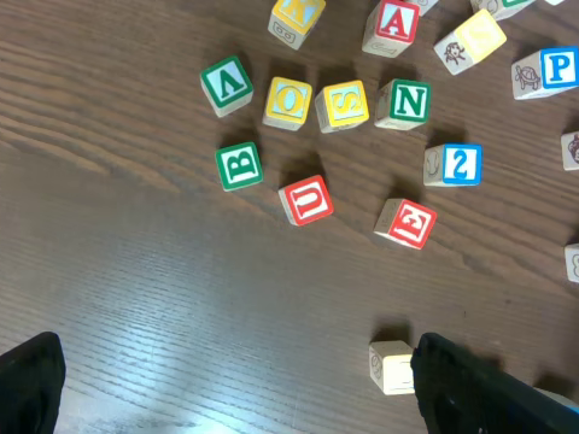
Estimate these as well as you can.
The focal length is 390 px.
<question>The cube at pixel column 341, row 98: how far in front of the fingers, along the direction the hand points? (in mm) Just the number.</question>
<answer>227</answer>
<question>How far past the fingertips, in the pointing direction, is the turtle at pixel column 526, row 76? (in mm) Just the number.</question>
<answer>254</answer>
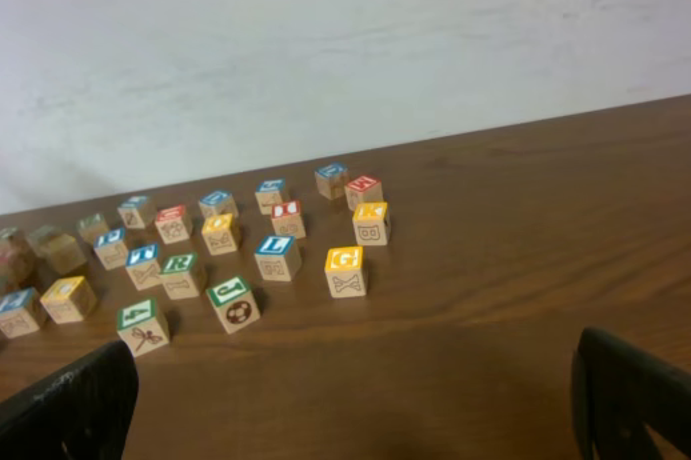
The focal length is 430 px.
<question>The cube at pixel column 232, row 299: how far in front of the fingers, along the direction the hand points? (in mm) Just the number.</question>
<answer>211</answer>
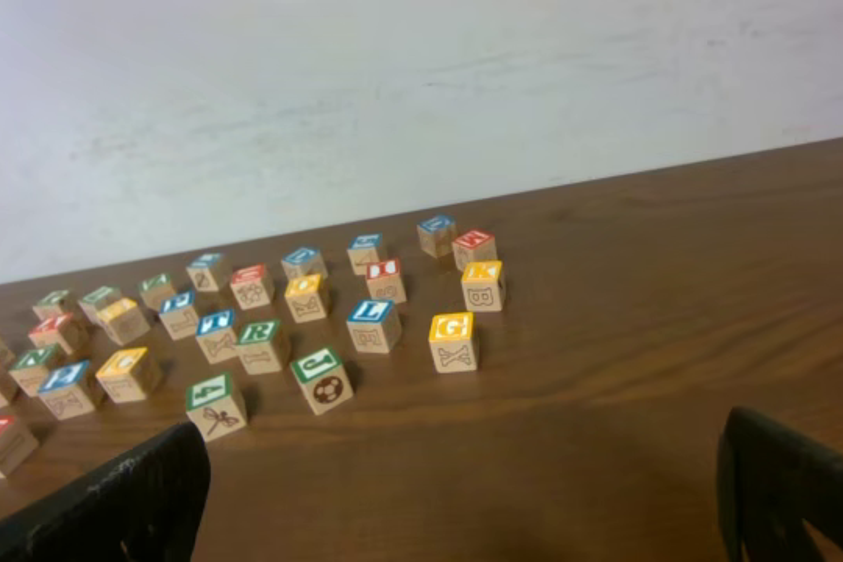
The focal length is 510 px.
<question>The cube at pixel column 320, row 373: how far in front of the fingers, along the direction the hand points? (in mm) Just the number.</question>
<answer>211</answer>
